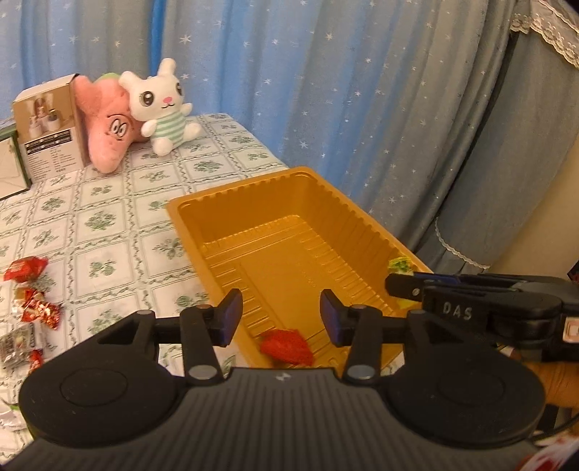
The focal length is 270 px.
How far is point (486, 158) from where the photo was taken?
0.81 meters

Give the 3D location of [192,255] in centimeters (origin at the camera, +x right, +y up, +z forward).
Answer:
(-8.7, -2.5, 25.0)

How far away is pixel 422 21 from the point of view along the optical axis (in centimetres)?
64.5

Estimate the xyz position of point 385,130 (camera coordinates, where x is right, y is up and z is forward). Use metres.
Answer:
(0.411, 0.394, 0.973)

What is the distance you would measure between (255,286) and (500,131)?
102.6 centimetres

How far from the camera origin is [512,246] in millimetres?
903

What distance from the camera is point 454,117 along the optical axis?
850 mm

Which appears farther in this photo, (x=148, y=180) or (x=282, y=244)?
(x=148, y=180)

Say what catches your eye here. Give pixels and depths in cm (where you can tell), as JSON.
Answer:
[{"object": "pink plush", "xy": [110, 133], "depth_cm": 42.0}, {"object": "carton", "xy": [47, 123]}, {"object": "red snack packet", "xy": [287, 346], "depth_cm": 22.2}, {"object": "orange plastic tray", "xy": [366, 225], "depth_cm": 32.6}, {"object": "white bunny plush", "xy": [163, 105], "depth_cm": 43.8}]

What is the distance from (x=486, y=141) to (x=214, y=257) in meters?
1.08

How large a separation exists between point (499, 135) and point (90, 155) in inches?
48.68

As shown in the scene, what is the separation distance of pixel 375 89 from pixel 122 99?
2.632ft

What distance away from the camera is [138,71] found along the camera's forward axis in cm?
52.6

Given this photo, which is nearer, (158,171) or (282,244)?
(282,244)

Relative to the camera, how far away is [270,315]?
0.29 metres

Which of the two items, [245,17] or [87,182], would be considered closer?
[87,182]

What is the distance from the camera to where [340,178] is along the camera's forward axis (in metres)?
1.11

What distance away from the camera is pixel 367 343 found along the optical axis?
0.243 feet
